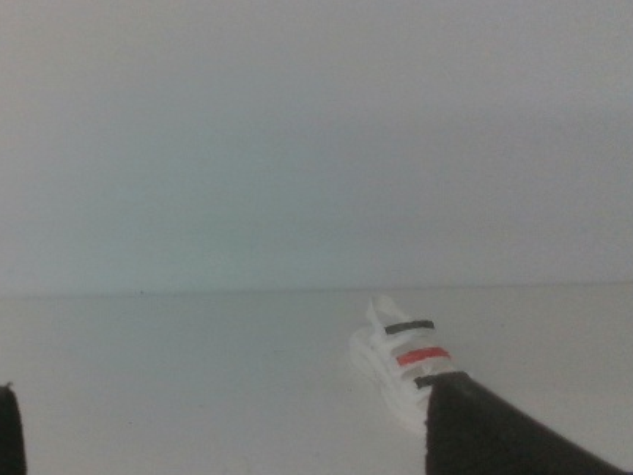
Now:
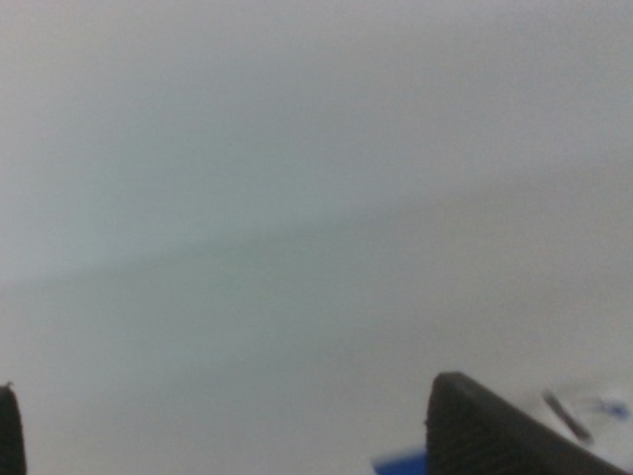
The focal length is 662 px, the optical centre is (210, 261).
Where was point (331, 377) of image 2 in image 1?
hidden
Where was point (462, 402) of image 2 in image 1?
on the gripper
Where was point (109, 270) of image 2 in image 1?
[246, 288]
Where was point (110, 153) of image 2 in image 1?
[269, 169]
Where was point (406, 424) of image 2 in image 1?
hidden
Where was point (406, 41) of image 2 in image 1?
[578, 99]
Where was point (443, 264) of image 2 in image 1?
[602, 328]
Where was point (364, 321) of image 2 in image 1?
[511, 364]
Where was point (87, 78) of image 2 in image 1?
[261, 94]
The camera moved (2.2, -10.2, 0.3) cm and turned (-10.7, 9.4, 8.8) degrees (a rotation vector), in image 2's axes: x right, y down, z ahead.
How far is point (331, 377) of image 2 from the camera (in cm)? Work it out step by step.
Same point in image 1: hidden, so can't triangulate
Depth by eye ≈ 50.7 cm
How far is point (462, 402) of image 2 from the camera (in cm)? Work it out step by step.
Same point in image 1: it moves with the camera, so can't triangulate
Depth by eye ≈ 10.3 cm
